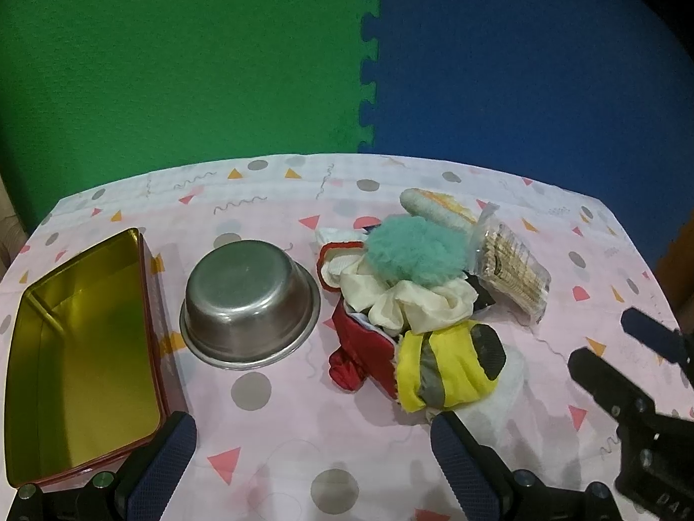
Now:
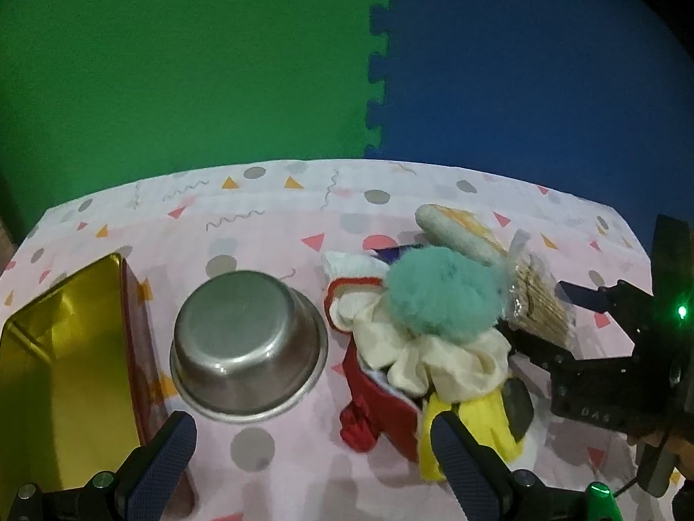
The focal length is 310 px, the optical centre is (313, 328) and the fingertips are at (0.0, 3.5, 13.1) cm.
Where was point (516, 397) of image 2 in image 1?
[487, 341]
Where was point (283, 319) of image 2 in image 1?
[281, 277]
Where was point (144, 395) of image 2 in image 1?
[156, 342]
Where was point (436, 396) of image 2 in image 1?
[410, 331]
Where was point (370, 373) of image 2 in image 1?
[354, 315]
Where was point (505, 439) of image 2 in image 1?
[475, 369]
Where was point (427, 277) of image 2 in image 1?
[401, 235]
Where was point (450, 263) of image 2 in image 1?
[422, 226]
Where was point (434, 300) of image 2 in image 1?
[405, 251]
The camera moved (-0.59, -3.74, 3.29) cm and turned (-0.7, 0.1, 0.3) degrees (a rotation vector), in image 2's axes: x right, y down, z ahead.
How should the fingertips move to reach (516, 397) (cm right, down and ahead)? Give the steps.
Match in image 1: (487, 341)
Lens distortion: too large to triangulate
Estimated depth ≈ 15.8 cm
Right of the camera ≈ 12.5 cm
Down from the camera ≈ 4.3 cm
From the fingertips = (right, down, depth) - fingertips = (12.5, 4.3, 15.8) - (0.0, 3.5, 13.1) = (12.5, 0.8, 2.7) cm
Is that point where the fingertips would close? no
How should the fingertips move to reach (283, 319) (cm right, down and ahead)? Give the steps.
Match in image 1: (281, 277)
Lens distortion: small
With the camera's turn undone = (281, 277) rotated by (0.7, -0.1, -0.3) degrees = (280, 273)
Disparity in y = 273 - 319 = -46 px
Pixels from centre = 273 - 328 = -55 px
Depth = (focal length * move down - pixels from centre * move ahead) / disparity = (310 * (-3.74) - (-55) * 3.29) / (-46) = (-1159.4 - (-180.95)) / (-46) = -978.45 / (-46) = 21.3 cm
Right of the camera = (x - centre x) * depth / focal length = (283 - 313) * 21.3 / 310 = -2.1 cm
Down from the camera = (y - centre y) * depth / focal length = (319 - 328) * 21.3 / 310 = -0.6 cm
From the fingertips = (right, down, depth) - fingertips = (-2.1, -0.6, 21.3) - (0.0, 3.5, 13.1) = (-2.1, -4.1, 8.2) cm
Is that point where the fingertips would close? no
